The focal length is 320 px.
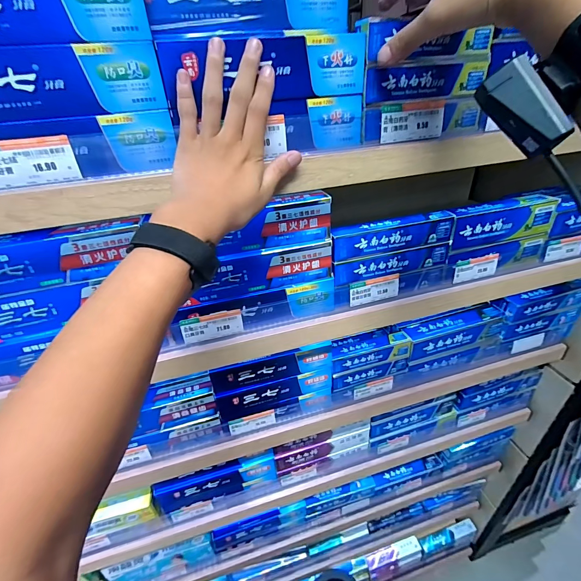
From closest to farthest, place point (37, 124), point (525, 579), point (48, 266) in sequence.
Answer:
point (37, 124)
point (48, 266)
point (525, 579)

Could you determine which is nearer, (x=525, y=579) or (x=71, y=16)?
(x=71, y=16)

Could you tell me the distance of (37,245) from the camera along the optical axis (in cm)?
33.4

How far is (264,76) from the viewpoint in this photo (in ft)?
0.975

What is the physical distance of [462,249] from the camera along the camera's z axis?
1.616ft

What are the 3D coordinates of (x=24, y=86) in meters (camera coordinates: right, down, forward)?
(-0.222, -0.170, 0.266)

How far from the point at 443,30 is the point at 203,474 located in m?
0.736

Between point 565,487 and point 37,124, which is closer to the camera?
point 37,124

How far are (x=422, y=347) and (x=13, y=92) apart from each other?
0.643 metres

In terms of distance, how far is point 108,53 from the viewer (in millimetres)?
271

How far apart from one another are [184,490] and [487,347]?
0.673 metres

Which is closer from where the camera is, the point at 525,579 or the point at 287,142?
the point at 287,142

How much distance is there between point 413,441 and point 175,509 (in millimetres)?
553

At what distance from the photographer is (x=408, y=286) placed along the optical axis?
0.501m

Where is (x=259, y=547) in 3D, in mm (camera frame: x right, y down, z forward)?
(-80, 664, 824)

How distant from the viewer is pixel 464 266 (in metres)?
0.511

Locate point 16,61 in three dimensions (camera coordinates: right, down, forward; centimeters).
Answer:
(-22.1, -18.5, 25.7)

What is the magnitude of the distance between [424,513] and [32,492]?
4.284 ft

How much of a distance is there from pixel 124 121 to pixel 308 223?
0.219 meters

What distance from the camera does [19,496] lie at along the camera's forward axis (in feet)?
0.462

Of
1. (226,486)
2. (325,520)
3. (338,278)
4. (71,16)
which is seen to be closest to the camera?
(71,16)

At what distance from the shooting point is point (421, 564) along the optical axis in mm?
1192

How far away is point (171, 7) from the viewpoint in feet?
0.968
